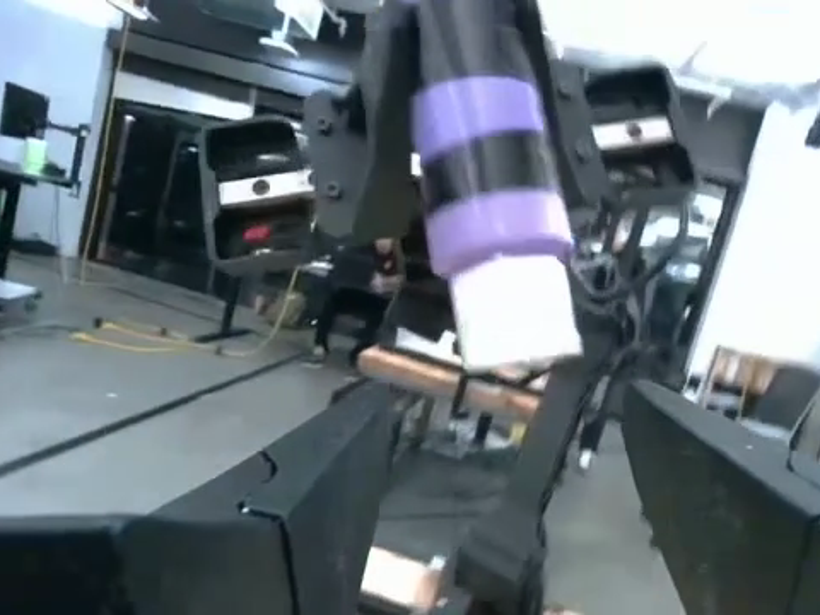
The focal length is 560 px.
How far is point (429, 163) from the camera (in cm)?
13.2
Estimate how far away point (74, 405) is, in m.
2.828
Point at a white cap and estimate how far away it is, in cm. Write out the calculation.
Position in the image: (513, 292)
Edge pixels: (457, 321), (570, 303)
Span in pixels = sqrt((570 - 457)**2 + (321 - 303)**2) = 114 px
Real span ~ 2.6 cm
Depth = focal length * real span / span in pixels = 560 * 2.6 / 114 = 12.8 cm
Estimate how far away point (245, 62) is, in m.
4.689
